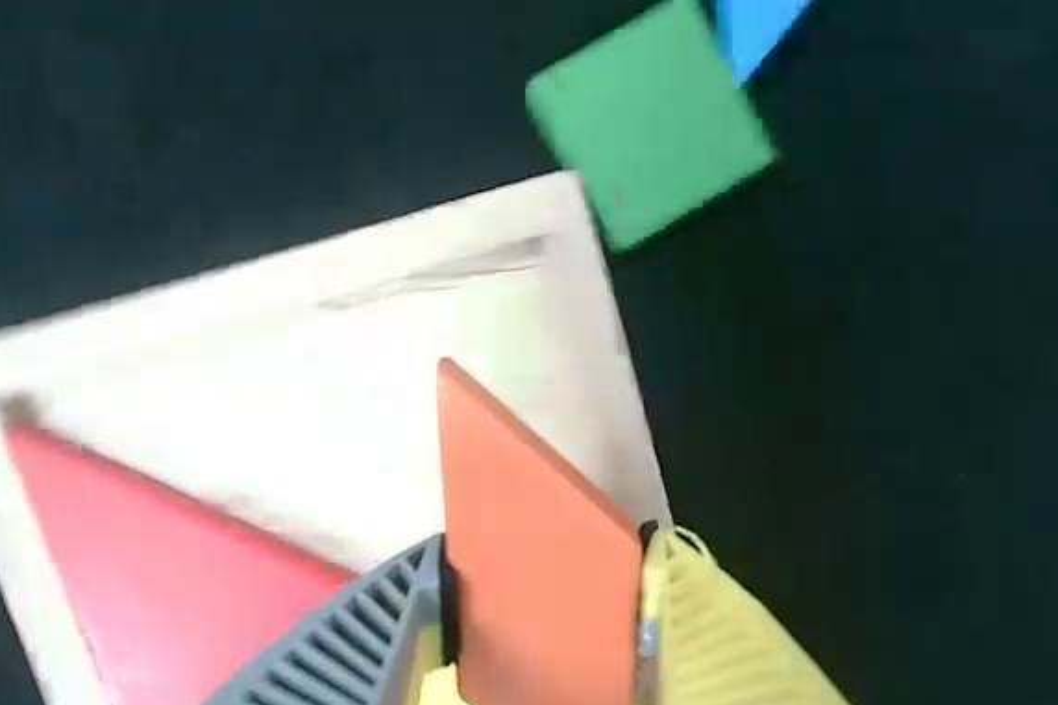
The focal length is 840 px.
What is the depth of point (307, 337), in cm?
16.0
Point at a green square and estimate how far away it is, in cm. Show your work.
Location: (646, 111)
Edges: (603, 40), (699, 206)
Size in pixels = √((699 − 603)² + (206 − 40)²) = 192 px
Real size ≈ 3.5 cm
Distance = focal length × real size / size in pixels = 840 × 3.5 / 192 = 15.3 cm
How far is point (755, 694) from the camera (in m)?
0.096
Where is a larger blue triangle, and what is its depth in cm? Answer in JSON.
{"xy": [757, 37], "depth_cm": 16.1}
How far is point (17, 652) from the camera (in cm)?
15.9
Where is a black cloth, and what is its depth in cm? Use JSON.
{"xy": [872, 337], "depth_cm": 17.6}
